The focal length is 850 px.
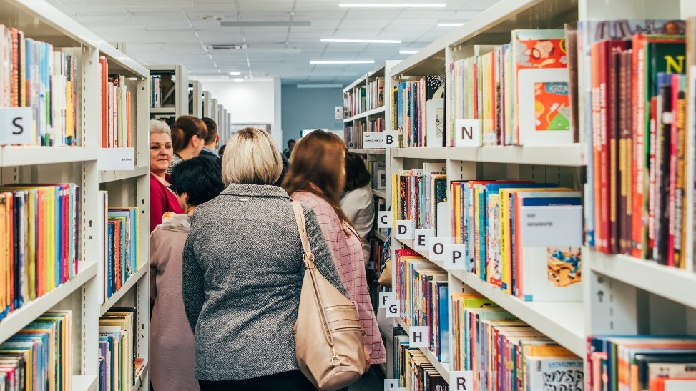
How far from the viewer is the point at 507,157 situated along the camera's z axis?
5.92 ft

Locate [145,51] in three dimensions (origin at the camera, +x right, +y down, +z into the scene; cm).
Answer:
(-348, -249, 1431)

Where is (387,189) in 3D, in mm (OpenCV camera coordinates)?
(191, -32, 4282)

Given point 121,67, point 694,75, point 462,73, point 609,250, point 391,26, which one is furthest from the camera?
point 391,26

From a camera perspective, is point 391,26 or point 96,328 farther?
point 391,26

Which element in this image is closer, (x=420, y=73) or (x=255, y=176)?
(x=255, y=176)

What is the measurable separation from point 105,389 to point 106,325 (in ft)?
0.95

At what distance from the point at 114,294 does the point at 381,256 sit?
292cm

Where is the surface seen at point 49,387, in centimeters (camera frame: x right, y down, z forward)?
(-65, 42, 178)

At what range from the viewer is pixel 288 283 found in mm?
2486

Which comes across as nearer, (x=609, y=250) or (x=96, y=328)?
(x=609, y=250)

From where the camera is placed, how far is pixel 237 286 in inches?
96.0

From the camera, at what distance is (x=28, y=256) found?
1.63m

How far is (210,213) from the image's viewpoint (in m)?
2.51

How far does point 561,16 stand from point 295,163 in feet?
4.70

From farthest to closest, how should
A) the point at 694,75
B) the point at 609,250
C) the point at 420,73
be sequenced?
the point at 420,73, the point at 609,250, the point at 694,75

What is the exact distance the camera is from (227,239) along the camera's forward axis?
8.03ft

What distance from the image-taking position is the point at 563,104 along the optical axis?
178 centimetres

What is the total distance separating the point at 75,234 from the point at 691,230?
150 cm

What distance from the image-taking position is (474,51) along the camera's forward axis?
2547 millimetres

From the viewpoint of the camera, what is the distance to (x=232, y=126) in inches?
776

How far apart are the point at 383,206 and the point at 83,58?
3.55m

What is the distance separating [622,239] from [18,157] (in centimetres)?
103
